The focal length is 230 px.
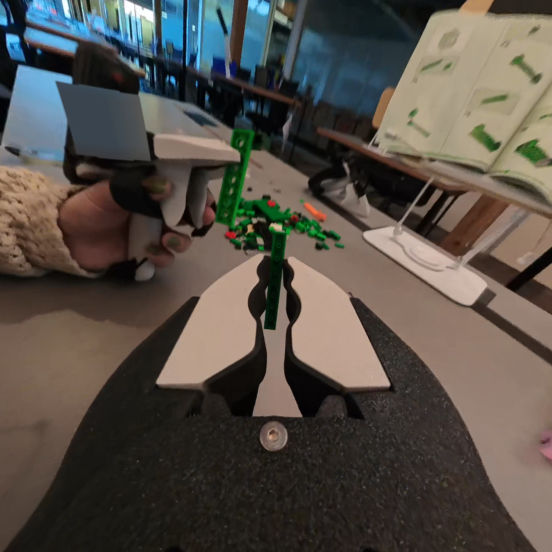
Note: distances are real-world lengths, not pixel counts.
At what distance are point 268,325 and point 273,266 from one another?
3.9cm

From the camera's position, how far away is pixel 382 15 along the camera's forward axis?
3502 millimetres

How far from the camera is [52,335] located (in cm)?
17.8

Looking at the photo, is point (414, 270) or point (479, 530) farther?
point (414, 270)

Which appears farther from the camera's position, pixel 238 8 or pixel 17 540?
pixel 238 8

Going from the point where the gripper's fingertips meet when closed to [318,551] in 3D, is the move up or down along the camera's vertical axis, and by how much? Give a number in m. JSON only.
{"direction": "down", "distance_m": 0.053}

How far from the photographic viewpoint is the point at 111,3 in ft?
13.798

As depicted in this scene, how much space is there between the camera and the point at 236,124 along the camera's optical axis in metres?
4.845

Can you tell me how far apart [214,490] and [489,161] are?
1.556 ft

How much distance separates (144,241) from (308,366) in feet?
0.641

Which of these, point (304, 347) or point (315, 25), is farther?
point (315, 25)

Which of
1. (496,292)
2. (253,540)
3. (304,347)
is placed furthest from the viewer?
(496,292)

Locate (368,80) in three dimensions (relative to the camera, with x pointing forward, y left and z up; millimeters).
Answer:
(3881, -1544, 3283)

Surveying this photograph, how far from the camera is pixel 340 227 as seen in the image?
0.495 meters

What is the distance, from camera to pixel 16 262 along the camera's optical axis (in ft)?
0.597

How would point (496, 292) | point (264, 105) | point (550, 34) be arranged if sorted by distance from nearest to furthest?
point (550, 34) → point (496, 292) → point (264, 105)

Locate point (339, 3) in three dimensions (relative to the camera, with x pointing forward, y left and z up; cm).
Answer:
(391.3, -108.1, 460.7)

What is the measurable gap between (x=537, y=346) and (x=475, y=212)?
2198 mm

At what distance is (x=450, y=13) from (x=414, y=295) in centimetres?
42.1

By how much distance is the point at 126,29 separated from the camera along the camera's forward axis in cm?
443.5

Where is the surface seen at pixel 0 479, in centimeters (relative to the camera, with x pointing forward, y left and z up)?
(11.9, 14.1, -10.4)

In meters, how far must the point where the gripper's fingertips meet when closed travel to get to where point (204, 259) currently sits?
0.177

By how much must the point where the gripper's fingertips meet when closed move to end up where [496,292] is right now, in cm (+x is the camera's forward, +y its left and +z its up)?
(31.2, -43.3, -4.2)

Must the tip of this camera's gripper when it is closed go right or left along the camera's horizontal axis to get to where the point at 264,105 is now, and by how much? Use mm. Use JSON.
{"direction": "left", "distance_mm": 180}

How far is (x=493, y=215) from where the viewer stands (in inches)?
74.79

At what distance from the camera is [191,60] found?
4.646 m

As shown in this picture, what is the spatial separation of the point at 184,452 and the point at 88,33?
5.474 metres
